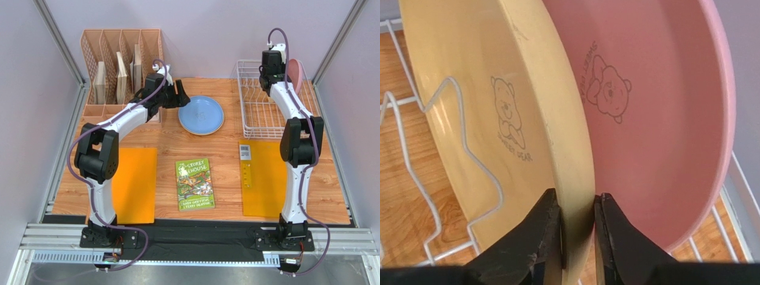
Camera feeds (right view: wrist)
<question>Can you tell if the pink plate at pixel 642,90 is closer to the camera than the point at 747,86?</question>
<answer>yes</answer>
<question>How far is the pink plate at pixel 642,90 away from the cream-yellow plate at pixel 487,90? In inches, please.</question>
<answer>3.2</answer>
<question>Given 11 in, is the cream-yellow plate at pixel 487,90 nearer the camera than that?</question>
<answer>yes</answer>
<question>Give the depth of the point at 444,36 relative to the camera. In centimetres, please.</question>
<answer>22.1</answer>
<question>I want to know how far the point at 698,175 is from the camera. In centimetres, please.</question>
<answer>17.7</answer>
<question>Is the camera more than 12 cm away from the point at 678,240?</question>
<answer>yes</answer>
